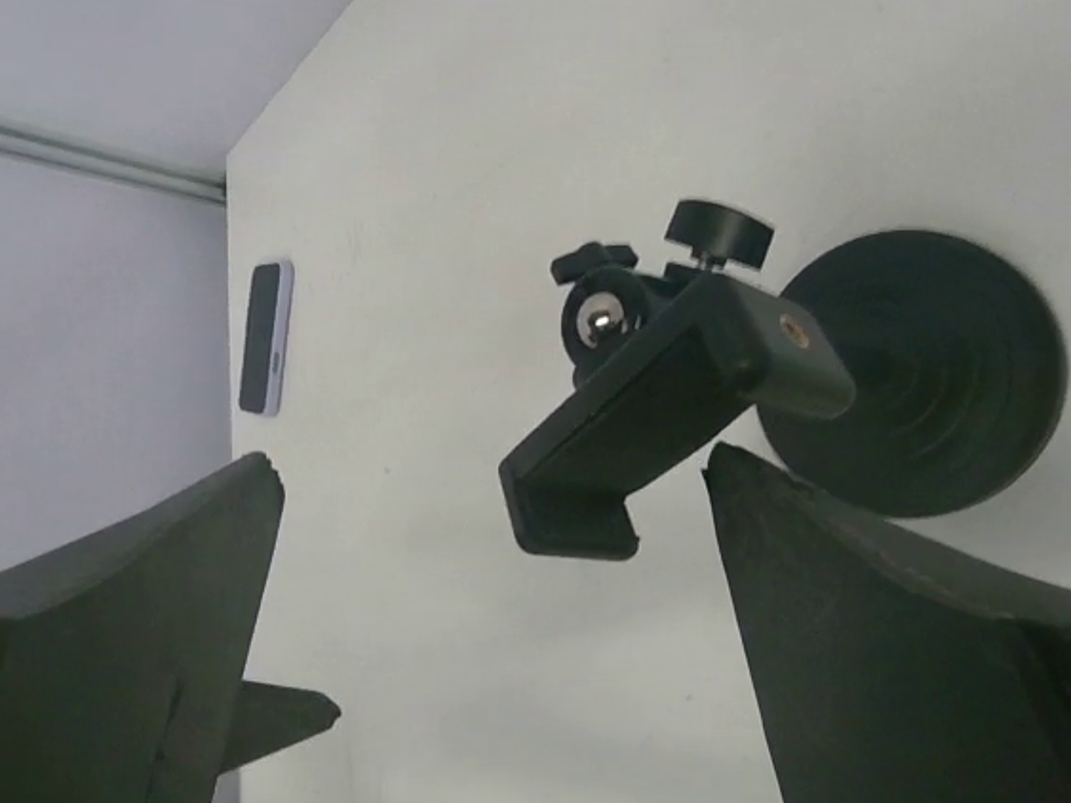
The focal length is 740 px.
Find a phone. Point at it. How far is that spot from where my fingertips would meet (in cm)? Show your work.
Where the fingertips would meet: at (493, 465), depth ≈ 14.9 cm
Phone: at (272, 286), depth ≈ 71.6 cm
Ahead = object depth - fingertip depth = 71.6 - 14.9 = 56.7 cm
Right of the fingertips ≈ -21.9 cm
Down from the fingertips ≈ -10.5 cm
Straight-line distance = √(ahead² + right² + down²) = √(56.7² + (-21.9)² + (-10.5)²) = 61.7 cm
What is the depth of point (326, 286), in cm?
65.8
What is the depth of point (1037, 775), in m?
0.062
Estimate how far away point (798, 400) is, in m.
0.130
